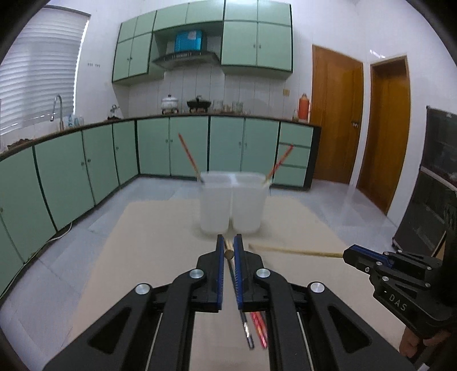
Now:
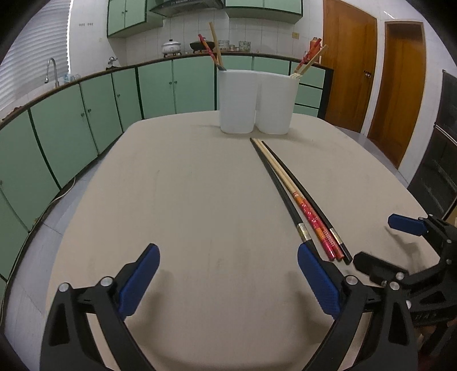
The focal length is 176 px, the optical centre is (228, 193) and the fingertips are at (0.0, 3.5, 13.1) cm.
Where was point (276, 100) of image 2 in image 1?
[248, 207]
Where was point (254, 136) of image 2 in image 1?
[228, 235]
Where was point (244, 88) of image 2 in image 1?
[219, 201]
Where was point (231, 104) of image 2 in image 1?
[208, 213]
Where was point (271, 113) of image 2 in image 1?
[243, 217]
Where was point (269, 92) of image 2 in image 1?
[241, 200]
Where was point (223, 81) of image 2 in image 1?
[202, 193]
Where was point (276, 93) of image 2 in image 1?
[247, 201]
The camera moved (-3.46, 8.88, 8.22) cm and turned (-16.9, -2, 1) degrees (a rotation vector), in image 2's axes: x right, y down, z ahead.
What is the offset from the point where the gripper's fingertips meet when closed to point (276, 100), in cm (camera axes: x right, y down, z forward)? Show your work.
Match in image 1: (248, 207)
Lens distortion: too large to triangulate
Estimated depth ≈ 27.9 cm
Right of the camera ≈ 8.9 cm
Down from the camera ≈ -17.2 cm
Offset = (right, down, depth) − fingertips = (8.9, -17.2, 27.9) − (0.0, 3.5, 13.1) = (8.9, -20.7, 14.8) cm
Would closing now pinch that exact spot? no
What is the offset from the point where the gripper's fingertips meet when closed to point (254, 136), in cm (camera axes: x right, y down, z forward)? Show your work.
Match in image 1: (228, 235)
Lens distortion: too large to triangulate
Estimated depth ≈ 32.0 cm
Right of the camera ≈ 4.9 cm
Down from the camera ≈ -11.0 cm
Offset = (right, down, depth) − fingertips = (4.9, -11.0, 32.0) − (0.0, 3.5, 13.1) = (4.9, -14.5, 18.9) cm
Would closing now pinch that exact spot? no
